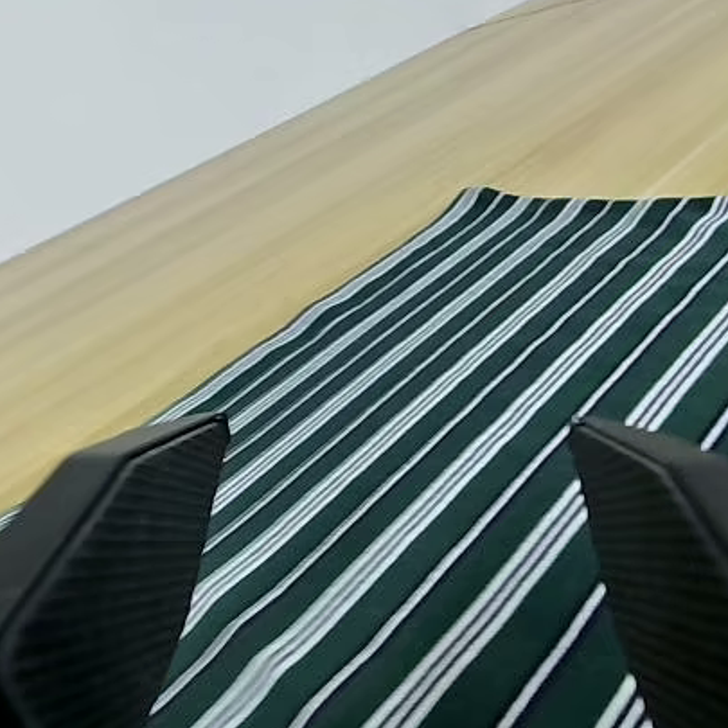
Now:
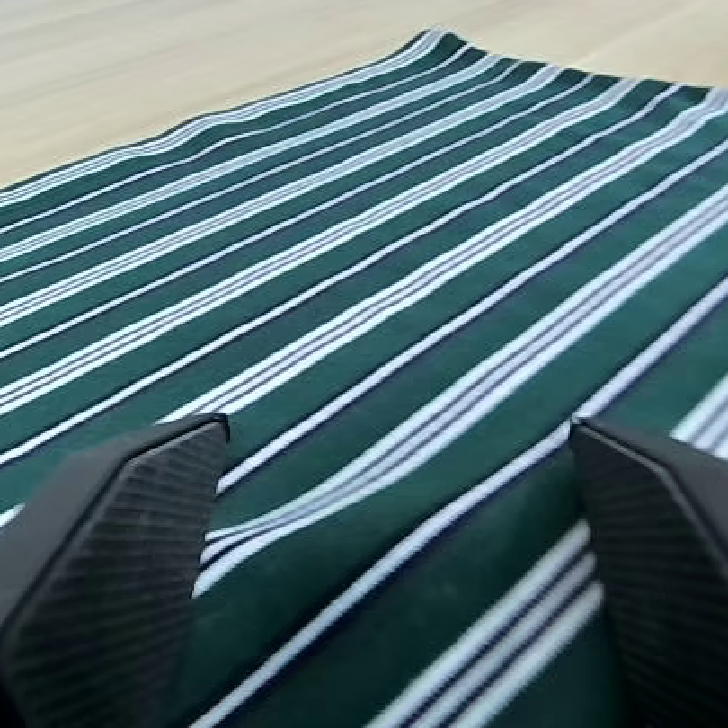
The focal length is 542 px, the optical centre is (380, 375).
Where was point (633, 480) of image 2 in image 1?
on the gripper
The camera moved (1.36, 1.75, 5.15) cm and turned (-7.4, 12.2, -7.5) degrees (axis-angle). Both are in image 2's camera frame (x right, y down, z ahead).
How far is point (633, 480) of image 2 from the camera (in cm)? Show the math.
In image 1: it moves with the camera, so can't triangulate
Depth by eye ≈ 7.5 cm
